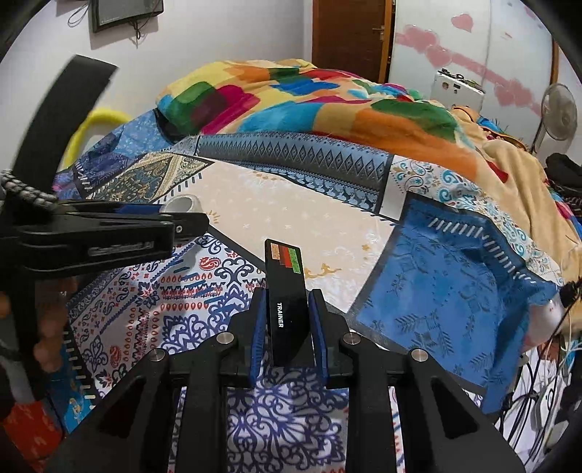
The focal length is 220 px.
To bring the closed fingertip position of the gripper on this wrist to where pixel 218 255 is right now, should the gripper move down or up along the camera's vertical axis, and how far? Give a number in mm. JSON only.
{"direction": "up", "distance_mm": 25}

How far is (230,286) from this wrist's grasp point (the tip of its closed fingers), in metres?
0.04

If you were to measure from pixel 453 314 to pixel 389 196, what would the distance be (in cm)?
15.4

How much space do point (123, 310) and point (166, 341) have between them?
4.9cm

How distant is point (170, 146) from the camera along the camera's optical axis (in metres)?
0.52

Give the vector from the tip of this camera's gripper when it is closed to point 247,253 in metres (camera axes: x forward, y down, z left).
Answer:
(0.040, -0.027, 0.029)

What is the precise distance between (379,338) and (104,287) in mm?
220

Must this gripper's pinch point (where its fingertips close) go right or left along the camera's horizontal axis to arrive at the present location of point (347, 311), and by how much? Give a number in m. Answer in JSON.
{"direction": "right", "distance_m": 0.041}

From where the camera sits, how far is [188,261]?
16.5cm

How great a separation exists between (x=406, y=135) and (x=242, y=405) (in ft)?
1.07

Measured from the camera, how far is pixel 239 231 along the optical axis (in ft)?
0.60

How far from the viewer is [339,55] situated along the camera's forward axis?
1.74 m

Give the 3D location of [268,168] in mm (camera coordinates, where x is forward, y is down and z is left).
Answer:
(334, -112, 23)

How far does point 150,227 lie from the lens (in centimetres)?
8.5

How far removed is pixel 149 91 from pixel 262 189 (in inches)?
48.34

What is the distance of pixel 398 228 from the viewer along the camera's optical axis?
7.09 inches

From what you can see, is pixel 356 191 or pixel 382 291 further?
pixel 356 191

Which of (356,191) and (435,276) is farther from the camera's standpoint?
(356,191)

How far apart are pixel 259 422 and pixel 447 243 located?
0.24 m

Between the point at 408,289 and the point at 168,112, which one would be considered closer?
the point at 408,289

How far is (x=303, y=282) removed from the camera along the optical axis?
136mm

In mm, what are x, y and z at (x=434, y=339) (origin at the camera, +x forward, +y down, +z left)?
(118, 68, -103)

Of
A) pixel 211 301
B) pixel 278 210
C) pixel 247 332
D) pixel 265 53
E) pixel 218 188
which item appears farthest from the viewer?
pixel 265 53

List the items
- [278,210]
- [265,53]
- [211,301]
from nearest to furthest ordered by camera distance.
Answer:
[211,301], [278,210], [265,53]

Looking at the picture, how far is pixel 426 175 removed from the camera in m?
0.21

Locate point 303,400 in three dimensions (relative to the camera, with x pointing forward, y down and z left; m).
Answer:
(0.102, 0.089, -0.011)

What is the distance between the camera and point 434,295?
13.9 cm
